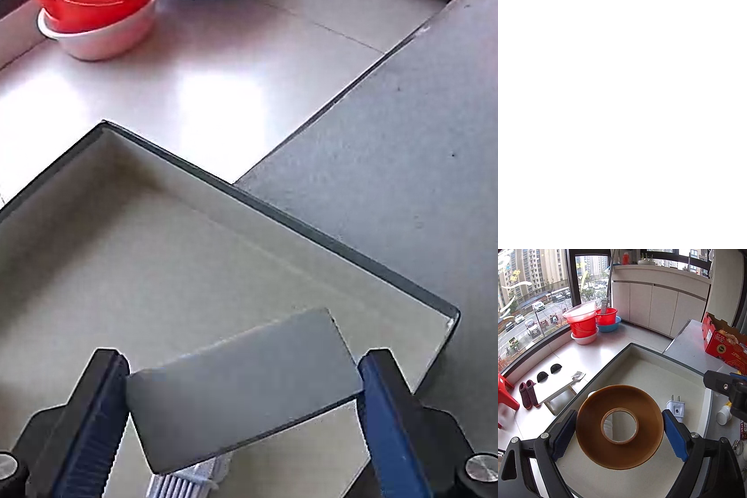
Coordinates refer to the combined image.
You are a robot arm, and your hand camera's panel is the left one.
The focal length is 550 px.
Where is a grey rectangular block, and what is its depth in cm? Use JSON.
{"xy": [247, 396], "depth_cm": 11.4}
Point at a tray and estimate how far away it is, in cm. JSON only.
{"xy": [167, 219], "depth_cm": 28.4}
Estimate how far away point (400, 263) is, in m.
0.255
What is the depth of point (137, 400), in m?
0.116
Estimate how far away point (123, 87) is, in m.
1.231
